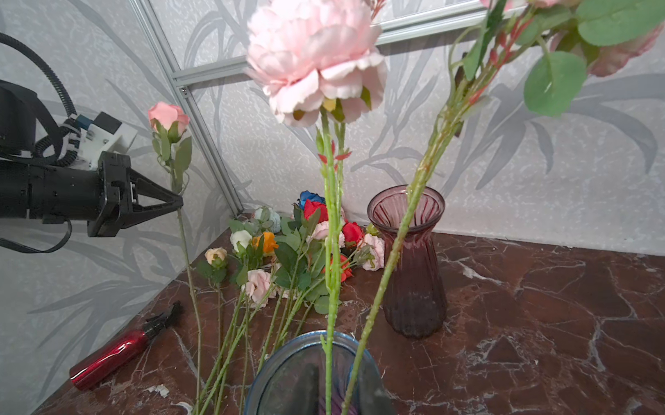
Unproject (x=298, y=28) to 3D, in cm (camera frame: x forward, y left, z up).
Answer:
(12.5, 1.5, 7.4)

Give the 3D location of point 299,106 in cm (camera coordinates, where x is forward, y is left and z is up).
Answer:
(13.5, 1.6, 4.5)

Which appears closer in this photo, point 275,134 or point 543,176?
point 543,176

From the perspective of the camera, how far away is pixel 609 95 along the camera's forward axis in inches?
16.12

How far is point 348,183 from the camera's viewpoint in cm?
70.9

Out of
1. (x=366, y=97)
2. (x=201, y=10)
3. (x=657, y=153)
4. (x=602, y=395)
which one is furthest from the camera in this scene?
(x=201, y=10)

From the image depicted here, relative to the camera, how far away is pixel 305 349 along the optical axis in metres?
0.23

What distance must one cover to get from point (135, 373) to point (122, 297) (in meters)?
0.25

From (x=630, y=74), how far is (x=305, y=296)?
1.930ft

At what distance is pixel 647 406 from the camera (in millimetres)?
311

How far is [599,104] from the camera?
420mm

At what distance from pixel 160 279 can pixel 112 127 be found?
52.1 cm

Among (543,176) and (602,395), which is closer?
(602,395)

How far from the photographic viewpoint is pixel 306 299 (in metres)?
0.53

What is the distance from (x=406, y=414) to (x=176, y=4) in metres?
0.88

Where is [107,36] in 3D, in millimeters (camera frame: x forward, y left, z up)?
(636, 503, 358)

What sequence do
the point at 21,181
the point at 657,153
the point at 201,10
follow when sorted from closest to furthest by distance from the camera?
the point at 21,181
the point at 657,153
the point at 201,10

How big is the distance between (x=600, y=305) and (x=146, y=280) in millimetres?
958

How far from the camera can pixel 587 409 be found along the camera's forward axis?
12.63 inches

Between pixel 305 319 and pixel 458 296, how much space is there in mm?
278

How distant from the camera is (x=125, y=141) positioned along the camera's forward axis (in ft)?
1.26

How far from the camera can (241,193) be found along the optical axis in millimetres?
928

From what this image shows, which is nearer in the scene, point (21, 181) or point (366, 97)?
point (366, 97)
